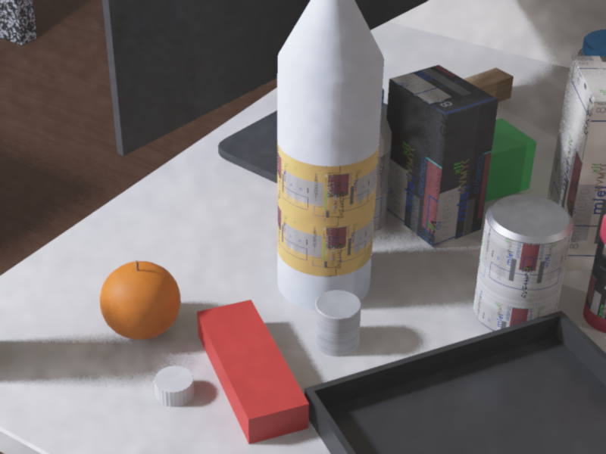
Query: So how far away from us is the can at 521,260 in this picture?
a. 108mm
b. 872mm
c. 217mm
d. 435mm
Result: b
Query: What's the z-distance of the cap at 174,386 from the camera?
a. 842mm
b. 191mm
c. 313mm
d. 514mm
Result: a
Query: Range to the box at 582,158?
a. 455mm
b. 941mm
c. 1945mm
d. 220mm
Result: b
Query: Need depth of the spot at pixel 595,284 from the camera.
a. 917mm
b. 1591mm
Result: a
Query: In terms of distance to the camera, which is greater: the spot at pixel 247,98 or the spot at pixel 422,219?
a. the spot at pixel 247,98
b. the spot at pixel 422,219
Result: a
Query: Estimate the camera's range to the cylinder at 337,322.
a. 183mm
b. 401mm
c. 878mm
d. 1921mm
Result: c
